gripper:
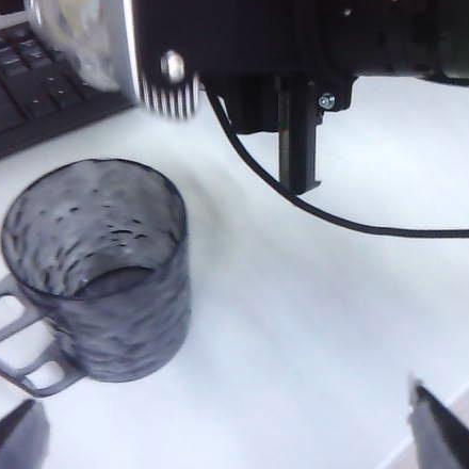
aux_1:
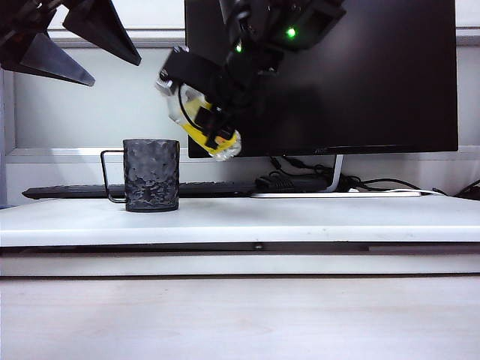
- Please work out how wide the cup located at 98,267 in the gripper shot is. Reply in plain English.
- The real-world width of the cup located at 98,267 in the gripper shot is close to 105mm.
